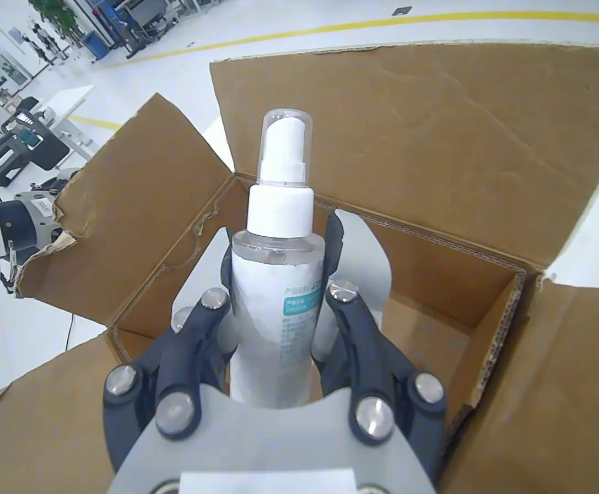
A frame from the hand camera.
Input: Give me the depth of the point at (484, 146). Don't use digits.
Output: six inches
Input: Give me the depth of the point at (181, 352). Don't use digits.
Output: three inches
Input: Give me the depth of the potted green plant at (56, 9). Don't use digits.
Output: one hundred forty-three inches
